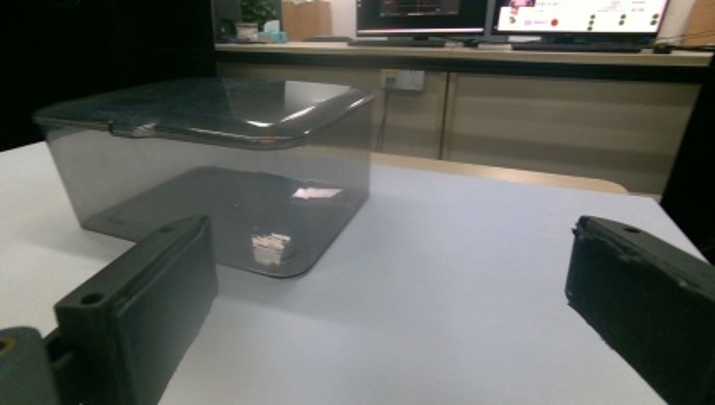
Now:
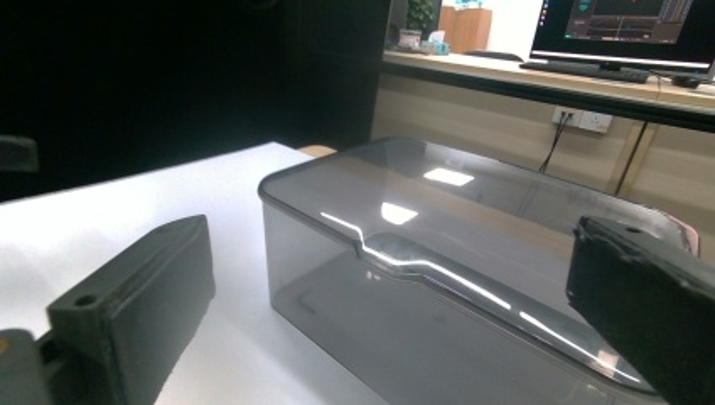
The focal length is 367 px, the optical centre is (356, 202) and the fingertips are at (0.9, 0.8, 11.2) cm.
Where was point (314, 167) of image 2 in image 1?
[96, 96]
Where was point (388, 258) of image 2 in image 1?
[134, 125]
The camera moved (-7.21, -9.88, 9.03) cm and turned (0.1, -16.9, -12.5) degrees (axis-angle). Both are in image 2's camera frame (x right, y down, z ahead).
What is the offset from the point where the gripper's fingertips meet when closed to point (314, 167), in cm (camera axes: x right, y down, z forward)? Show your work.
Match in image 1: (96, 96)
Lens distortion: small
With the camera's turn undone = (96, 96) rotated by (-0.1, 16.9, 12.5) degrees = (257, 75)
Parallax in y = 75 - 167 = -92 px
Pixels from centre = 75 - 202 = -127 px
Depth = (focal length * move down - pixels from centre * move ahead) / parallax = (367 * (-9.88) - (-127) * 9.03) / (-92) = (-3625.96 - (-1146.81)) / (-92) = -2479.15 / (-92) = 26.9 cm
Right of the camera = (x - centre x) * depth / focal length = (314 - 356) * 26.9 / 367 = -3.1 cm
Down from the camera = (y - centre y) * depth / focal length = (167 - 202) * 26.9 / 367 = -2.6 cm
From the fingertips = (right, down, depth) - fingertips = (-3.1, -2.6, 26.9) - (0.9, 0.8, 11.2) = (-4.0, -3.4, 15.7) cm
Between the fingers? no
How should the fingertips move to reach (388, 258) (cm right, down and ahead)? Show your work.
Match in image 1: (134, 125)
Lens distortion: small
With the camera's turn undone = (134, 125) rotated by (-0.1, 16.9, 12.5) degrees = (280, 104)
Parallax in y = 104 - 258 = -154 px
Pixels from centre = 104 - 202 = -98 px
Depth = (focal length * move down - pixels from centre * move ahead) / parallax = (367 * (-9.88) - (-98) * 9.03) / (-154) = (-3625.96 - (-884.94)) / (-154) = -2741.02 / (-154) = 17.8 cm
Right of the camera = (x - centre x) * depth / focal length = (388 - 356) * 17.8 / 367 = 1.6 cm
Down from the camera = (y - centre y) * depth / focal length = (258 - 202) * 17.8 / 367 = 2.7 cm
From the fingertips = (right, down, depth) - fingertips = (1.6, 2.7, 17.8) - (0.9, 0.8, 11.2) = (0.7, 1.9, 6.6) cm
Between the fingers? no
